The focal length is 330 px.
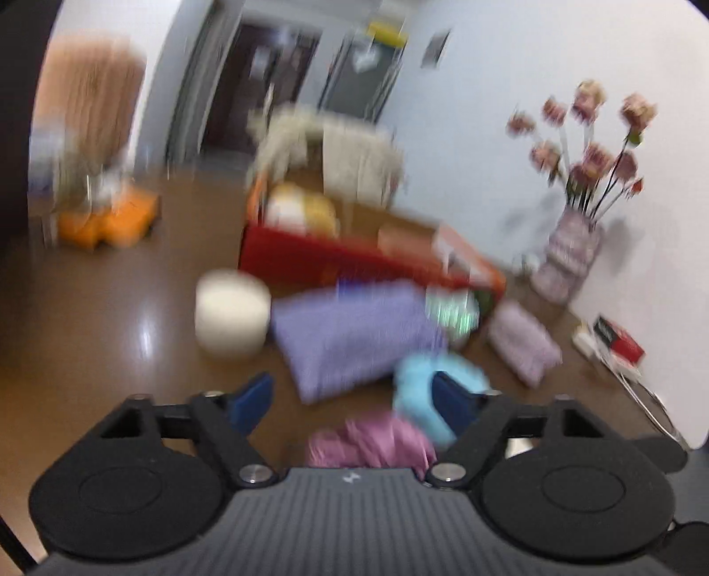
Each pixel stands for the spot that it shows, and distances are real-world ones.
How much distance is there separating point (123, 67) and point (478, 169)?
1.322 meters

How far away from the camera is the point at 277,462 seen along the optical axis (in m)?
0.176

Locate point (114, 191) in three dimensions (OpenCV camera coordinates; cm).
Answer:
(-33.5, -14.6, 35.8)

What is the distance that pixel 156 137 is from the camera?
2.433 meters

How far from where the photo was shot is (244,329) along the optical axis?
233 mm

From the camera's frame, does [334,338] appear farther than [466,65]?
No

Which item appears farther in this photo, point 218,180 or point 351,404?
point 218,180

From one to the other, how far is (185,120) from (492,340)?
13.418 feet

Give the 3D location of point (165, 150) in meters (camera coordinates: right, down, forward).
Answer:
(-1.998, -1.546, 2.867)

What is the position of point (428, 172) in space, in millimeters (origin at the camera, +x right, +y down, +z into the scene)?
(414, -685, 1717)

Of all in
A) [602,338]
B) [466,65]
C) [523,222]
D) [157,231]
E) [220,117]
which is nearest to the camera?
[157,231]

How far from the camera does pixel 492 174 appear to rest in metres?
1.183

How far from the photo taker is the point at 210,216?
44.7 centimetres

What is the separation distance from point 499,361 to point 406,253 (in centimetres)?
22.2

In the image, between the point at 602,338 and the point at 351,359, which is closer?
the point at 351,359

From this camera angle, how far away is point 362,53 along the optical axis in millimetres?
2403

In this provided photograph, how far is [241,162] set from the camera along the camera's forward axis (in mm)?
4045

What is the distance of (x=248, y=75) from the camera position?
11.930 feet

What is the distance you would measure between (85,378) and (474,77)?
186.6 centimetres

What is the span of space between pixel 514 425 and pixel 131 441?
10.5 centimetres

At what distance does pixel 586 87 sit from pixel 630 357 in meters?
0.611

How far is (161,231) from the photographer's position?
1.171ft

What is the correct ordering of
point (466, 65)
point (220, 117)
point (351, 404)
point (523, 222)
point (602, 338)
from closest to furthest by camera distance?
point (351, 404)
point (602, 338)
point (523, 222)
point (466, 65)
point (220, 117)
